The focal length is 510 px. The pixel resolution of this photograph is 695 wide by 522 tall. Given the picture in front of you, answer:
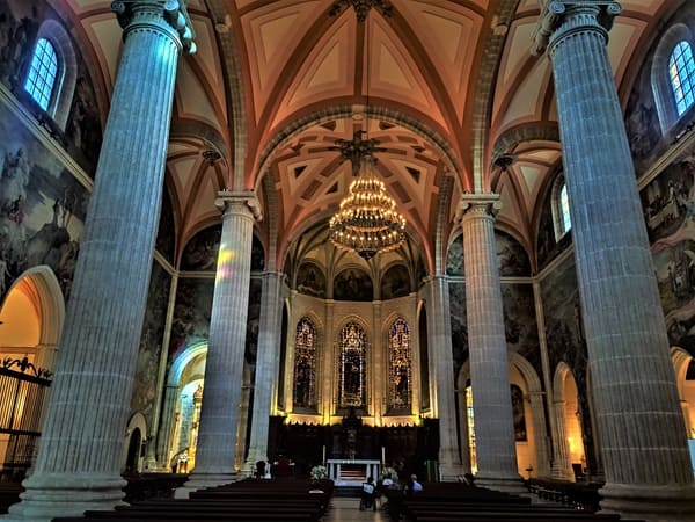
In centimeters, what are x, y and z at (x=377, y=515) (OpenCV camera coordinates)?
(71, 607, 1209)

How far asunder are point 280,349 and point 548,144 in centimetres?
1468

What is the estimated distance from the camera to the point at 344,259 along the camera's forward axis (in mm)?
27922

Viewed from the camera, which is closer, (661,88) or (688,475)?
(688,475)

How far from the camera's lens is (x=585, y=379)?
16688mm

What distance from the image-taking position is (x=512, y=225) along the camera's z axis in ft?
70.9

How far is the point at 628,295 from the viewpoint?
5.92m

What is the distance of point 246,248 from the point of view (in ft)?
42.3

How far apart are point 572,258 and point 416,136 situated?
23.1ft

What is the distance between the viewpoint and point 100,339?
586cm

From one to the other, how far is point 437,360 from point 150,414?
10878mm

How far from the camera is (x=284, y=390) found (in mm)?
23781

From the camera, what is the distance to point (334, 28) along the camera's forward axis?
13.8m

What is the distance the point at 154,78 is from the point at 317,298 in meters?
20.4

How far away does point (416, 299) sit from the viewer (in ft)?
83.9

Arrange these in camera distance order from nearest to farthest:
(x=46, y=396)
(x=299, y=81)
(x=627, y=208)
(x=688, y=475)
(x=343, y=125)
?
(x=688, y=475), (x=627, y=208), (x=46, y=396), (x=299, y=81), (x=343, y=125)

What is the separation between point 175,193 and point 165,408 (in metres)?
8.34

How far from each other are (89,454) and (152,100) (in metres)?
4.59

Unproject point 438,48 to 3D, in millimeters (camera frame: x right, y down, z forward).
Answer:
(2476, -5789, 13789)

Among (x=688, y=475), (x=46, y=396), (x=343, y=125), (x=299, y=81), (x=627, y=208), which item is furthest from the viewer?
(x=343, y=125)

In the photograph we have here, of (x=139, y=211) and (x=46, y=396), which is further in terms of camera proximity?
(x=46, y=396)

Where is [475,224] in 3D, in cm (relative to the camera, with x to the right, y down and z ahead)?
(333, -95, 1318)

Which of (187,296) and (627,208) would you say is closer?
(627,208)
